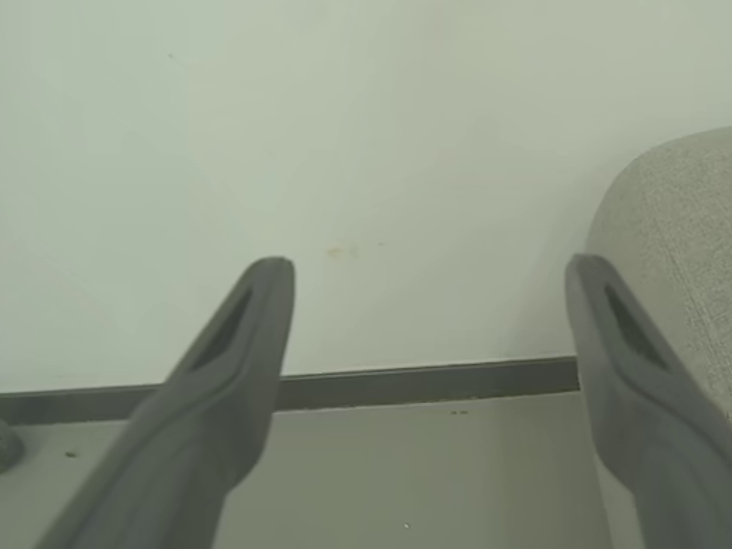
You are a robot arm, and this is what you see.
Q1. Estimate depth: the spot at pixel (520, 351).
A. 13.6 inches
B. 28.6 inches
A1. B

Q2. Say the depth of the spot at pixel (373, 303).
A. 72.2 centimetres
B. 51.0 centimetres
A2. A

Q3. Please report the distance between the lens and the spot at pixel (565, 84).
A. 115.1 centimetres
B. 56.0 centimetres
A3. B

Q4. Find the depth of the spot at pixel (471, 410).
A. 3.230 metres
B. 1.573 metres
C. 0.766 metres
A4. C

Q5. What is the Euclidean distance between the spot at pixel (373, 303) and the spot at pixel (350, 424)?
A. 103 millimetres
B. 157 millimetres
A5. B

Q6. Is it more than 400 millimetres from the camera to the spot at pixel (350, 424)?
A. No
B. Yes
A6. B

